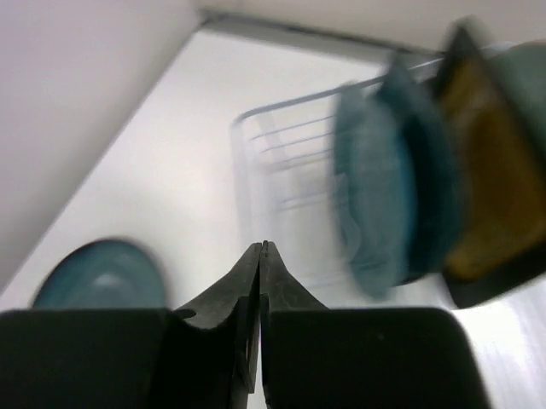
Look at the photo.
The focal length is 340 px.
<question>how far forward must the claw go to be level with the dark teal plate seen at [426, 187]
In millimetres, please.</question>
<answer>73 millimetres</answer>
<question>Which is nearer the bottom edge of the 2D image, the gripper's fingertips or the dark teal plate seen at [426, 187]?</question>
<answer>the gripper's fingertips</answer>
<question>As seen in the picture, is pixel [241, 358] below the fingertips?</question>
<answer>yes</answer>
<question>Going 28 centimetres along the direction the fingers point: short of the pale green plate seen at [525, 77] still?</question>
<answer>no</answer>
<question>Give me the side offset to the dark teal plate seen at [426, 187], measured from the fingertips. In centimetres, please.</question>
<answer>11 centimetres right</answer>
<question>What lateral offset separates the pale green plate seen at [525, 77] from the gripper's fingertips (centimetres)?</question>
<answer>17 centimetres right</answer>
